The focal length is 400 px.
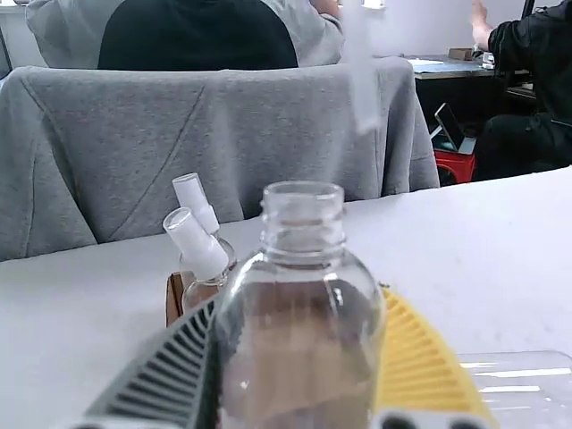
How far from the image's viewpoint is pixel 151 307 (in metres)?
0.418

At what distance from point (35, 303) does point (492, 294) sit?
1.562 ft

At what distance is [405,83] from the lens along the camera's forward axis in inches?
21.31

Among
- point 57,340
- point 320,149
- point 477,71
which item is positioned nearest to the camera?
point 57,340

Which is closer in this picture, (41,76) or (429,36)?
(41,76)

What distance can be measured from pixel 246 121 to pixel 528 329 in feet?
1.255

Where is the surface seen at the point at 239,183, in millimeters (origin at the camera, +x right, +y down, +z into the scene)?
(-68, -48, 570)

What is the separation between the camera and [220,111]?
0.504 meters

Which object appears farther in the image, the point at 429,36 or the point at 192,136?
the point at 429,36

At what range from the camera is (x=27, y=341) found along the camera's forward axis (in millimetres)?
386

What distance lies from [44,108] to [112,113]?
0.068 meters

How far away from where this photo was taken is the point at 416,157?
602mm

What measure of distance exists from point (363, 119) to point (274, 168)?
0.138 m

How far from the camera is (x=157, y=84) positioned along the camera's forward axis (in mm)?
478

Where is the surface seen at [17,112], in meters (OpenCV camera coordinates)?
(-0.296, -0.115, 0.442)

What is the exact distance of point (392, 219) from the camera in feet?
1.785

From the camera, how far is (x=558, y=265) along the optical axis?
0.437m

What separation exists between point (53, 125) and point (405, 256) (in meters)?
0.426

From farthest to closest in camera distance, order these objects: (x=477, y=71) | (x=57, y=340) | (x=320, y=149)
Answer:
(x=477, y=71) > (x=320, y=149) > (x=57, y=340)

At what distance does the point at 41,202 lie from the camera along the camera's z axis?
489 millimetres

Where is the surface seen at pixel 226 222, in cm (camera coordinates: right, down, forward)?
(-9.0, 0.7, 59.0)

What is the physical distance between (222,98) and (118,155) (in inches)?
5.70

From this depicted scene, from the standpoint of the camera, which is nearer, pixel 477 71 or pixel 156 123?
pixel 156 123
